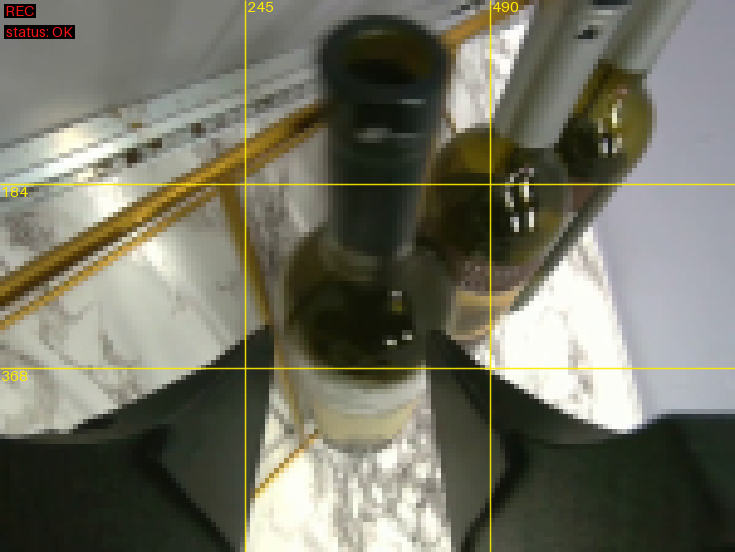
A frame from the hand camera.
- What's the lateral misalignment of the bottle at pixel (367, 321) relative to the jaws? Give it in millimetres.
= right 6
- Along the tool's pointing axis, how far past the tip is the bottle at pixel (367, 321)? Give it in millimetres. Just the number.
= 11
